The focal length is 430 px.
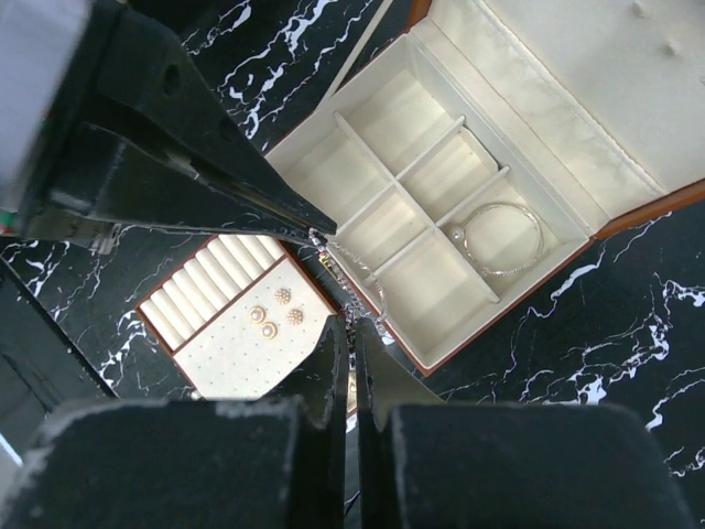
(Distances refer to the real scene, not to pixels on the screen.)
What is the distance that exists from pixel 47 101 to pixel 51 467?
0.096 meters

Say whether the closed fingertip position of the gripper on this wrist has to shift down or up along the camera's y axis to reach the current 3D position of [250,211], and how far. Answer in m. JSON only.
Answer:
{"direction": "up", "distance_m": 0.041}

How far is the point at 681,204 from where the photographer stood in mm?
254

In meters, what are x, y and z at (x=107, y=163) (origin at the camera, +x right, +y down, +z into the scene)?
(-0.060, -0.025, 0.103)

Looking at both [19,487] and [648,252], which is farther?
[648,252]

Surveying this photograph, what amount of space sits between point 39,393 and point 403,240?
41.6 cm

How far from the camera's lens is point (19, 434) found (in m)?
0.454

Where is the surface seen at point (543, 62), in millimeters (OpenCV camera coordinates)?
(127, -140, 290)

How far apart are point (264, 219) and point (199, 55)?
0.353 metres

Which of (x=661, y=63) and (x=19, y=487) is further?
(x=661, y=63)

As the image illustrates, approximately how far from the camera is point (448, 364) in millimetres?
405

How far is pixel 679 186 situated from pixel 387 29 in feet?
0.947

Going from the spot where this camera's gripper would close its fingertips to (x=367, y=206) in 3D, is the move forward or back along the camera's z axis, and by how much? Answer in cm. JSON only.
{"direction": "forward", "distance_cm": 22.8}

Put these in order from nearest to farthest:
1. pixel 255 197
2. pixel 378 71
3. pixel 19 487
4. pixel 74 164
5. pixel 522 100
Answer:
1. pixel 19 487
2. pixel 74 164
3. pixel 255 197
4. pixel 522 100
5. pixel 378 71

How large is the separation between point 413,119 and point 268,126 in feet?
0.469

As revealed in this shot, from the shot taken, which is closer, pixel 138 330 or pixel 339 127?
pixel 339 127

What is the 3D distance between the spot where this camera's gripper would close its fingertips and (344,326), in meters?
0.018

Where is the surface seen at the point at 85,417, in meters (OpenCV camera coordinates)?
(-0.021, 0.011, 0.033)

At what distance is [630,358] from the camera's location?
1.263 ft

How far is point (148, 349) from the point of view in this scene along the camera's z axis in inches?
17.41

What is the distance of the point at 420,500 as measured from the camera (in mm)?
29

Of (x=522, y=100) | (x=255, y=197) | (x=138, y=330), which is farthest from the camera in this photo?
(x=138, y=330)

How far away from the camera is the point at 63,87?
97mm

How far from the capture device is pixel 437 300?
0.401m

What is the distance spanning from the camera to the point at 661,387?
0.381 m

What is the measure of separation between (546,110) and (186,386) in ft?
1.343

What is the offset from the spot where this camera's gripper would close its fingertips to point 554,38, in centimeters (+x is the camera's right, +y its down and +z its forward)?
(12.7, -16.6, 12.2)
